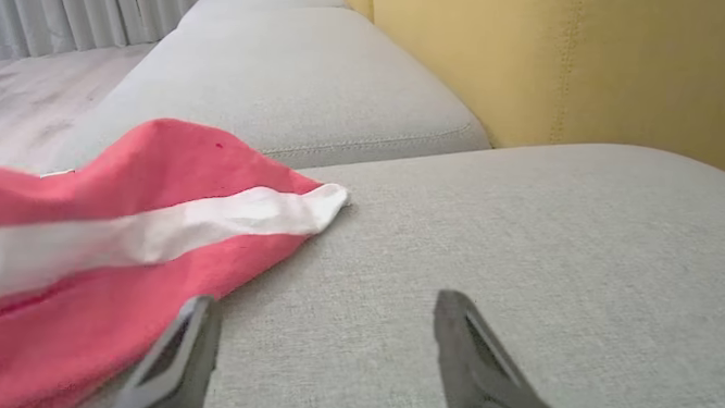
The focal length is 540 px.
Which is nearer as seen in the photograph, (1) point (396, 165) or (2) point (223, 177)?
(2) point (223, 177)

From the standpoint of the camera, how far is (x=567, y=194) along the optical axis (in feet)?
1.287

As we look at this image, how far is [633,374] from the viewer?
0.230 metres

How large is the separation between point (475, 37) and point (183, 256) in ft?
2.050

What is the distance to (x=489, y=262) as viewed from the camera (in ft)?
0.999

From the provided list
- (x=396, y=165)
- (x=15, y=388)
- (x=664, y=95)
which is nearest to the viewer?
(x=15, y=388)

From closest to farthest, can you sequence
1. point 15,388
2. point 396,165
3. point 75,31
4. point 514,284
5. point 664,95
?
point 15,388, point 514,284, point 396,165, point 664,95, point 75,31

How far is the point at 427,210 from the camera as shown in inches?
14.42

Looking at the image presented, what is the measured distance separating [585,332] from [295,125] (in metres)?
0.468

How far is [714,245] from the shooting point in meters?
0.327

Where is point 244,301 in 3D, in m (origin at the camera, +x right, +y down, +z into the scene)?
(-0.062, 0.051, 0.271)

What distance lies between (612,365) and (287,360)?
14.2cm

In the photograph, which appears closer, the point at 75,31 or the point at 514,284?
the point at 514,284

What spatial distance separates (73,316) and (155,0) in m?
3.653

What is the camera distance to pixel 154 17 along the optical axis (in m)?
3.457

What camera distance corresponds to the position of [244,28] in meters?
1.207

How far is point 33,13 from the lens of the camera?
10.881 feet

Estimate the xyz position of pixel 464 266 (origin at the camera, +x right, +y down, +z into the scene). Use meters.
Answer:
(0.056, 0.035, 0.302)

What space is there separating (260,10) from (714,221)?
133.7 cm

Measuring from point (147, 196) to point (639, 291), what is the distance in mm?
259

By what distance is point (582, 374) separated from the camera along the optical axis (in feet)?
0.752

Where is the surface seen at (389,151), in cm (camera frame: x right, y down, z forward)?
(3.1, -6.0, 64.8)
